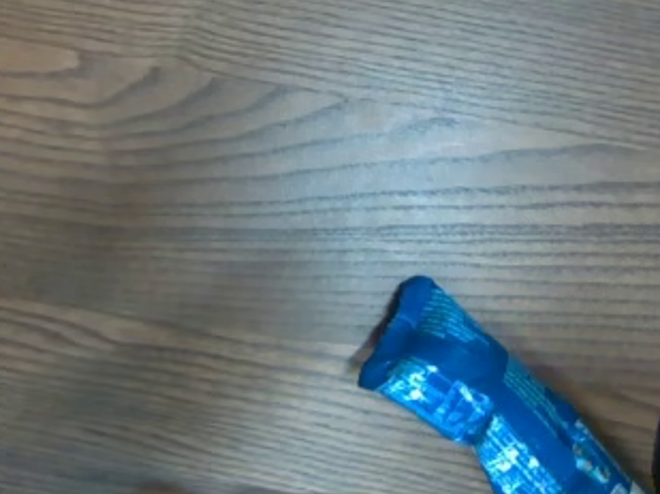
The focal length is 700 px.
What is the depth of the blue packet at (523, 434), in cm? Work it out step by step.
Physical span ≈ 4.8 cm
Edges: (487, 474), (558, 396)
Span in the image = √((558 - 487)² + (474 - 396)²) = 105 px
Distance from the camera = focal length · physical span / span in the image = 700 · 4.8 / 105 = 32.0 cm
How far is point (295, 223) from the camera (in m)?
0.34
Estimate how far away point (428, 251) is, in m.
0.34
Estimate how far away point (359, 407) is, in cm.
33.6
